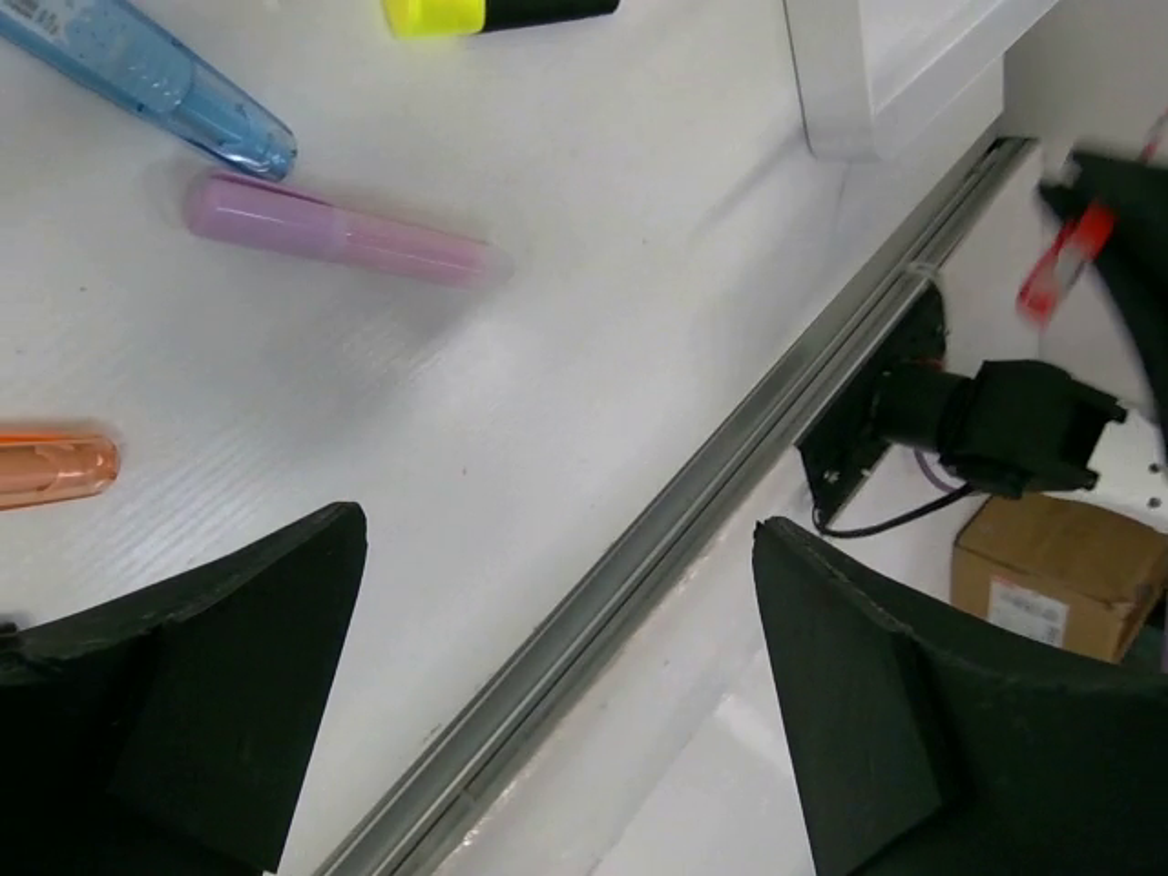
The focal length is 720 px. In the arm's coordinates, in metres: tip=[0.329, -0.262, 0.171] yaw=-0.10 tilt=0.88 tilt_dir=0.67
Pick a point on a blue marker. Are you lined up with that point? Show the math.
Blue marker: at (103, 44)
Where the gripper would land, going straight down: (289, 386)
Offset right in the image ≈ -0.044 m
Offset up in the image ≈ 0.104 m
Image right, in the arm's axes = (cos(yaw), sin(yaw)) = (cos(-0.10), sin(-0.10)) = (0.995, -0.100)
Image up, in the arm's axes = (-sin(yaw), cos(yaw)) = (0.100, 0.995)
Move = offset right · image right + offset up · image up = -0.044 · (0.995, -0.100) + 0.104 · (0.100, 0.995) = (-0.033, 0.108) m
Goal = tip + move = (0.329, -0.262) + (-0.033, 0.108) = (0.296, -0.154) m
Length of the move = √((-0.033)² + 0.108²) = 0.113 m
Lined up (within 0.02 m)? 0.113 ≥ 0.02, so no
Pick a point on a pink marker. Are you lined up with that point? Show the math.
Pink marker: at (232, 208)
Where the gripper would land, going straight down: (289, 386)
Offset right in the image ≈ -0.017 m
Offset up in the image ≈ 0.062 m
Image right, in the arm's axes = (cos(yaw), sin(yaw)) = (cos(-0.10), sin(-0.10)) = (0.995, -0.100)
Image up, in the arm's axes = (-sin(yaw), cos(yaw)) = (0.100, 0.995)
Move = offset right · image right + offset up · image up = -0.017 · (0.995, -0.100) + 0.062 · (0.100, 0.995) = (-0.011, 0.063) m
Goal = tip + move = (0.329, -0.262) + (-0.011, 0.063) = (0.318, -0.199) m
Length of the move = √((-0.011)² + 0.063²) = 0.064 m
Lined up (within 0.02 m)? 0.064 ≥ 0.02, so no
